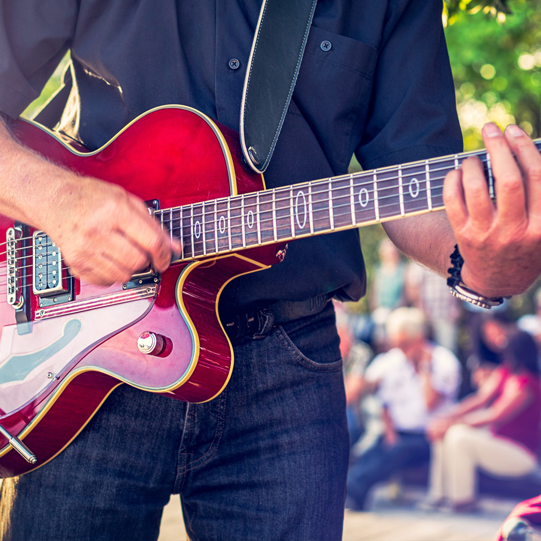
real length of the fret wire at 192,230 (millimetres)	56
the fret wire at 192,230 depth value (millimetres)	887
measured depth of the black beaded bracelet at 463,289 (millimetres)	831
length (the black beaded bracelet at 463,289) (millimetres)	65
